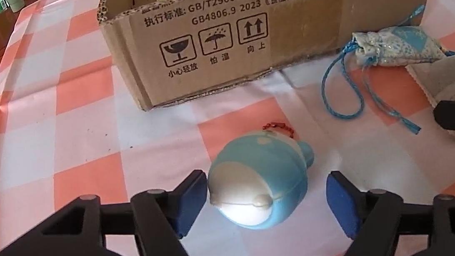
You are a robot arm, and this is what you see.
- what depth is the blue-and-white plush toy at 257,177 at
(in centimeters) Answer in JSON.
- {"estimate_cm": 12}
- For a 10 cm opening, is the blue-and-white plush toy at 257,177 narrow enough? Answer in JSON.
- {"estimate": true}
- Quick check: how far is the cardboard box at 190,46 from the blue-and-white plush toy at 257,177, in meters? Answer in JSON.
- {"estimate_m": 0.10}
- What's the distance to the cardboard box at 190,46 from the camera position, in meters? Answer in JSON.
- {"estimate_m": 0.18}
